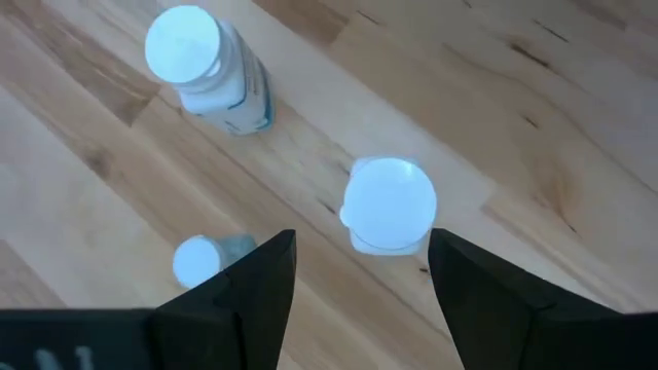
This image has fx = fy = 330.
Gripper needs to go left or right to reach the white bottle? Right
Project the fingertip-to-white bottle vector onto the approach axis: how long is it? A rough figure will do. 33 millimeters
